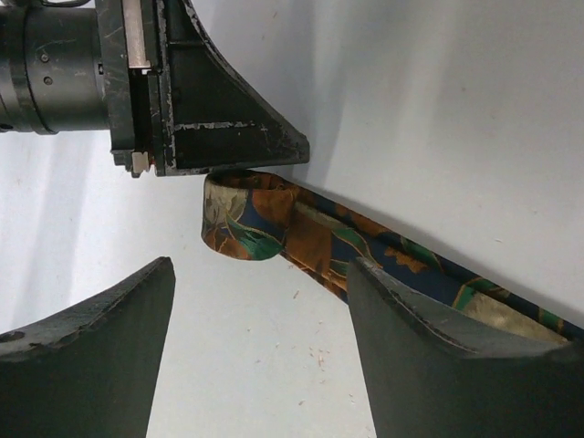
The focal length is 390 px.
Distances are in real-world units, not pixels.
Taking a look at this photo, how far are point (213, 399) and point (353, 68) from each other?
0.226 metres

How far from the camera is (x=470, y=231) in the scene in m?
0.192

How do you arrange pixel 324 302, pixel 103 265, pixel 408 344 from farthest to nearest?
pixel 103 265
pixel 324 302
pixel 408 344

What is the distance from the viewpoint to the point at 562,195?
17.7cm

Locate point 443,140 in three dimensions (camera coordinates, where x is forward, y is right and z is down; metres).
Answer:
(0.200, 0.075, -0.039)

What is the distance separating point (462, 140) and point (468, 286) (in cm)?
7.0

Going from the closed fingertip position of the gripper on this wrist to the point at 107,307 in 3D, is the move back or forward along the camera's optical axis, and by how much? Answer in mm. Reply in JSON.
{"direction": "back", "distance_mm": 57}

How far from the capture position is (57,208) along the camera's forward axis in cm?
35.8

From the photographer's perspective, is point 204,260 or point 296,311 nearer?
point 296,311

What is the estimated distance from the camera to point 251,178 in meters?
0.215

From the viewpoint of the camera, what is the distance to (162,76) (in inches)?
6.97

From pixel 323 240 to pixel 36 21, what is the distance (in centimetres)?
16.9

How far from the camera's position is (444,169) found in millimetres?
199

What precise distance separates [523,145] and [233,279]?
17.6cm

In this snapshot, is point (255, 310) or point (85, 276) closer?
point (255, 310)

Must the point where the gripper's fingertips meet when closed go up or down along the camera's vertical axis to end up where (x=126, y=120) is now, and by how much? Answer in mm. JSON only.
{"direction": "up", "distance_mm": 61}

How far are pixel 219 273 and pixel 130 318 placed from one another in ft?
0.538

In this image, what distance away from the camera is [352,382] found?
215 mm

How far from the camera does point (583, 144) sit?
17.4cm

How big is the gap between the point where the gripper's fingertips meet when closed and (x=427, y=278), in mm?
85

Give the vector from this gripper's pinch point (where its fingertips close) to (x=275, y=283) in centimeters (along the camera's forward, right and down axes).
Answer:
(9.2, 0.2, 2.1)

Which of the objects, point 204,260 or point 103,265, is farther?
point 103,265

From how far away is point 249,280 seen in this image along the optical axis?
0.250m

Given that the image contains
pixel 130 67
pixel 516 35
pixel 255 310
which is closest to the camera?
pixel 130 67

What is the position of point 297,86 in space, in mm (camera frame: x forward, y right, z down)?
(242, 3, -81)

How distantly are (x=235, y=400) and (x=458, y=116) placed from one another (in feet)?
0.690

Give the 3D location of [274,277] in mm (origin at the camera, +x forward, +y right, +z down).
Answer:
(242, -11, 36)
